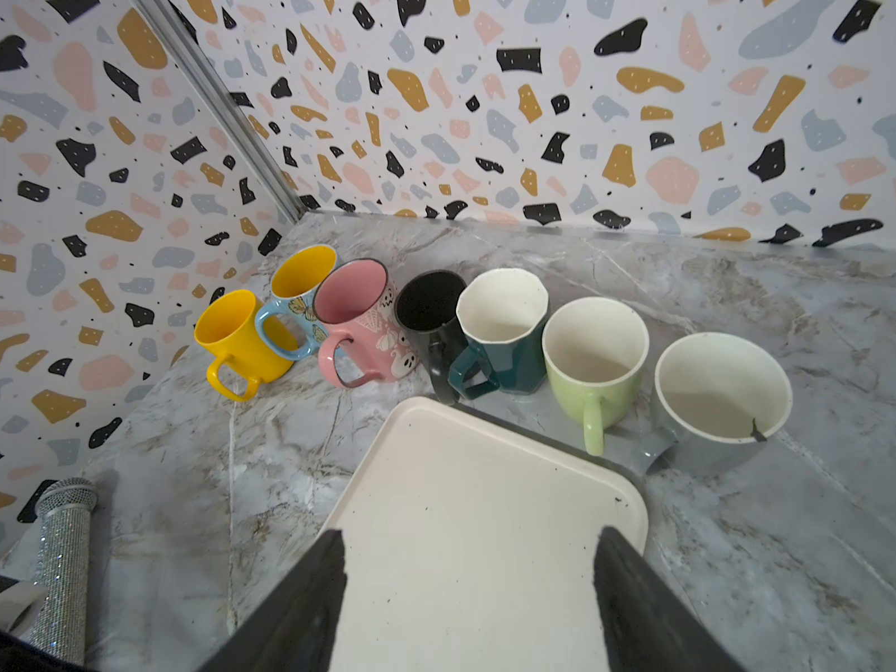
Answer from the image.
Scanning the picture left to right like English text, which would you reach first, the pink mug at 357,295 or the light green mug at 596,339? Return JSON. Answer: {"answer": "the pink mug"}
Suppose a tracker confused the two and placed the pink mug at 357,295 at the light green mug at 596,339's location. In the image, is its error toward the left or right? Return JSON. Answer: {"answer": "right"}
